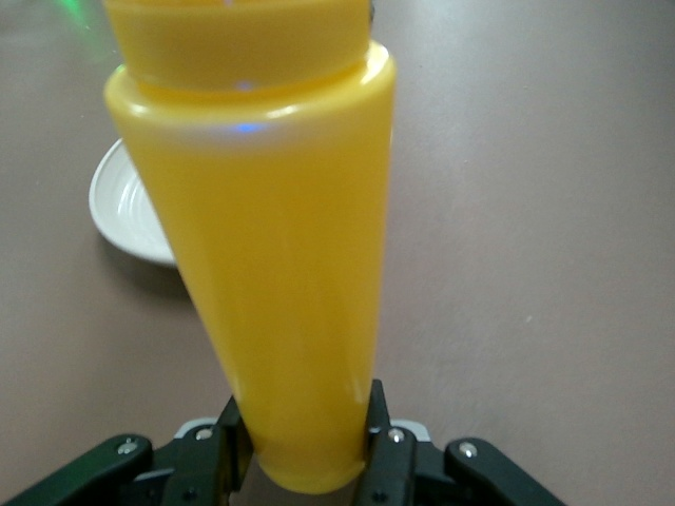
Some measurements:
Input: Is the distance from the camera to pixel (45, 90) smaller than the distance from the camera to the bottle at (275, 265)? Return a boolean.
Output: False
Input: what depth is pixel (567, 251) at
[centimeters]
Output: About 21.2 cm.
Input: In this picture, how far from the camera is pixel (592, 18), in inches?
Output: About 15.7 in.
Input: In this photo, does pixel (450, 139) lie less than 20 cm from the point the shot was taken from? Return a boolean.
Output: False
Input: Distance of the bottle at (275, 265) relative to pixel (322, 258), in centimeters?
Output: About 0.8 cm.
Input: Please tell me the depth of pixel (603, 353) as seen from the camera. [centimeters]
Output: About 17.4 cm.
